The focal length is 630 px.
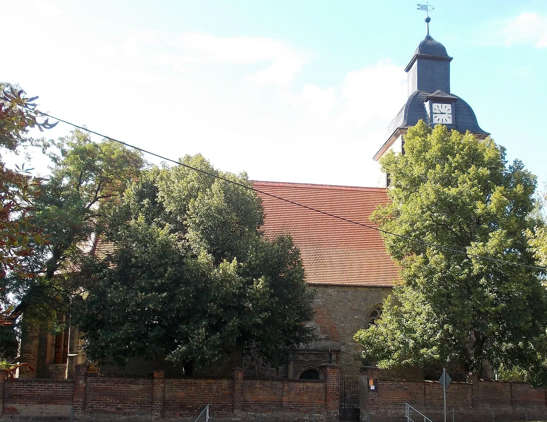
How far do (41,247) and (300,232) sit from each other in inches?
464

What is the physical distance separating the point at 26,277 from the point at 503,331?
62.9 ft

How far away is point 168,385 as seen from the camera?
776 inches

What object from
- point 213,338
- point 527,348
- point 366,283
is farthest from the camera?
point 366,283

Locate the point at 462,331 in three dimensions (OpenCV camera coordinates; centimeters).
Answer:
(654, 417, 2160)

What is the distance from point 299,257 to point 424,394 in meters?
6.74

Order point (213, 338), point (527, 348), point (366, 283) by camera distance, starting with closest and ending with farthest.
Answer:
point (213, 338) < point (527, 348) < point (366, 283)

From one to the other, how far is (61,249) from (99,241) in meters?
5.44

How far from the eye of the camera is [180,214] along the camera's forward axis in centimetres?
2090

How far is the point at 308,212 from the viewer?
30038 millimetres

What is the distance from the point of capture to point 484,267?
69.2ft

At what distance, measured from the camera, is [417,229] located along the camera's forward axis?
2312cm

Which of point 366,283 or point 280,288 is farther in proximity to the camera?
point 366,283

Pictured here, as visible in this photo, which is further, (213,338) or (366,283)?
(366,283)

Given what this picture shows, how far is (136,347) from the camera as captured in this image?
61.5 ft

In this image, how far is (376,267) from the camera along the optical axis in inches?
1068

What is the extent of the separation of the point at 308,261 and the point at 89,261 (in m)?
9.84

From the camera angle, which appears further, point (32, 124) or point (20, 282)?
point (20, 282)

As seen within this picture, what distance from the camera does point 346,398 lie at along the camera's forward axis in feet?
75.3

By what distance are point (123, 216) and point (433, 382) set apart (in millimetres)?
12561

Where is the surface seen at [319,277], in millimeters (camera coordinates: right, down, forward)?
(1908, 2765, 26168)

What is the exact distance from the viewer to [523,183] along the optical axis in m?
24.1

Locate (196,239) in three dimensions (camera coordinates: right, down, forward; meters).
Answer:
(-2.42, 0.89, 19.94)
